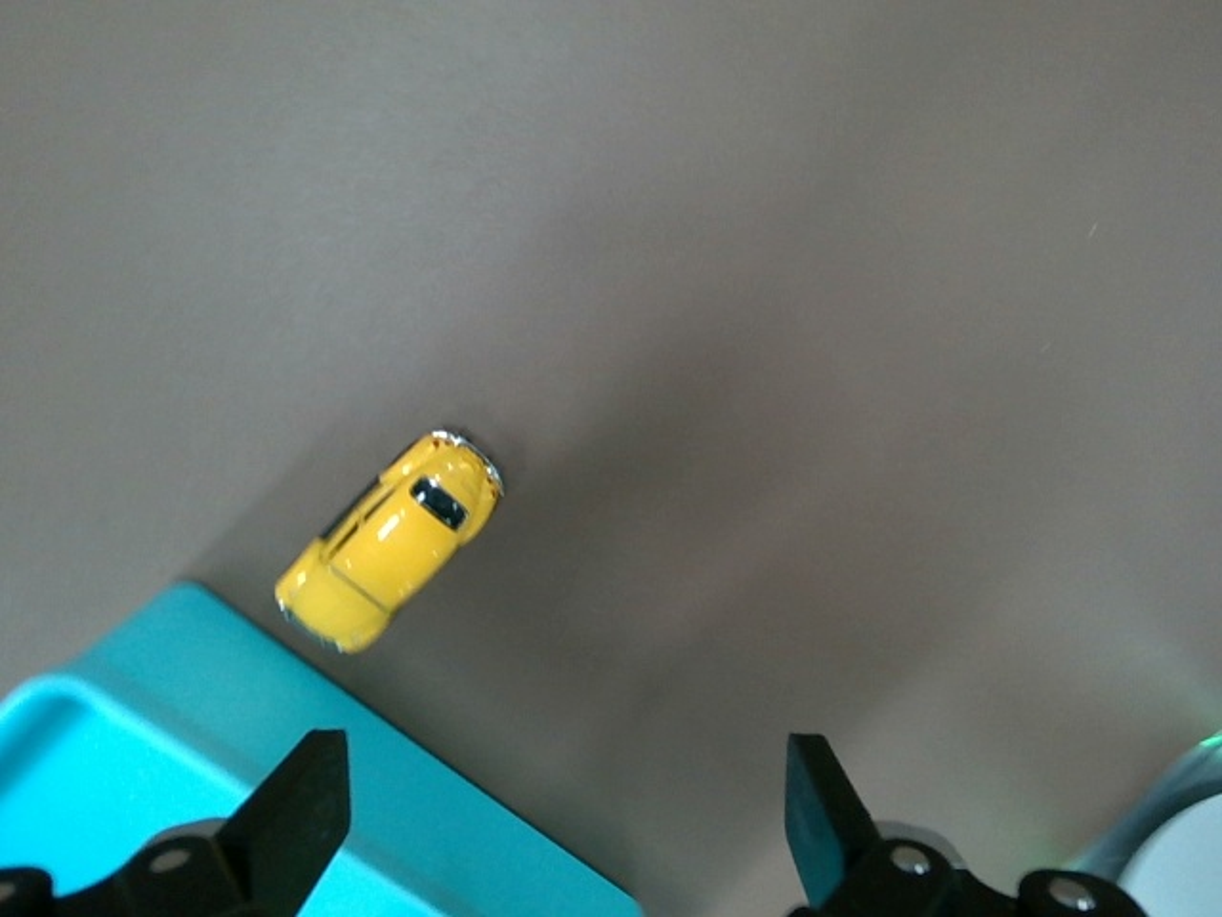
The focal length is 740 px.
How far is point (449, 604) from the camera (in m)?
0.323
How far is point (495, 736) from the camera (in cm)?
34.3
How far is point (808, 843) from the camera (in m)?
0.131
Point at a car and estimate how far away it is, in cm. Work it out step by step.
Pixel: (440, 491)
Edge pixels: (305, 630), (480, 449)
Apparent size = √((480 − 305)² + (630 − 449)²) = 252 px
Physical size ≈ 9.8 cm
Distance = focal length × physical size ÷ apparent size = 740 × 9.8 ÷ 252 = 28.8 cm
